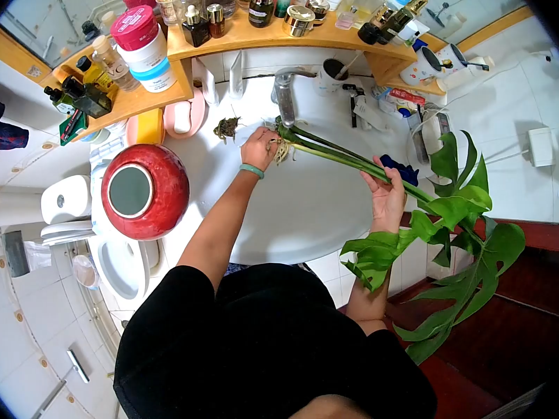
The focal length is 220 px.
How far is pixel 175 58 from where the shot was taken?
218 millimetres

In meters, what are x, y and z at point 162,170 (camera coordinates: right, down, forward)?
(-0.216, -0.072, 0.351)

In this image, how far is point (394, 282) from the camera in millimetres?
1660

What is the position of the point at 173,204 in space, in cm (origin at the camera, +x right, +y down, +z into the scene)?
(-20.7, -1.0, 38.7)

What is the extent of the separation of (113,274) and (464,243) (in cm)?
159.1

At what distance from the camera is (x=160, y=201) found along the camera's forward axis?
353mm

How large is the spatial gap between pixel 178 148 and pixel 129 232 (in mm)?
250

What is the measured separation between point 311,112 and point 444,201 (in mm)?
486

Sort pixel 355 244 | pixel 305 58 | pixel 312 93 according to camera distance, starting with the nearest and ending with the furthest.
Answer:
pixel 355 244 < pixel 305 58 < pixel 312 93

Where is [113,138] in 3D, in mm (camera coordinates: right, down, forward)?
(-483, -207, 465)

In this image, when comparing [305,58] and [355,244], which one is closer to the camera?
[355,244]

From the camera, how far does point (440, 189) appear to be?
19.51 inches

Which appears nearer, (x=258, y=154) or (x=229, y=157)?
(x=258, y=154)

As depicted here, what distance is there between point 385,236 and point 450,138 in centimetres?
32.5

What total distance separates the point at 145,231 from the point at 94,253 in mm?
916

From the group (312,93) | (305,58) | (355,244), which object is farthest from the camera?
(312,93)

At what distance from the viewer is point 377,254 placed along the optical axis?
319mm

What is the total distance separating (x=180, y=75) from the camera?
26.5 cm

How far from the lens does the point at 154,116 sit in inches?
17.68

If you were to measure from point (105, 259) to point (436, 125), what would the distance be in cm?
169.2

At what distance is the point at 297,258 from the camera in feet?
1.855

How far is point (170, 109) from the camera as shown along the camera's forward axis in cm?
47.2
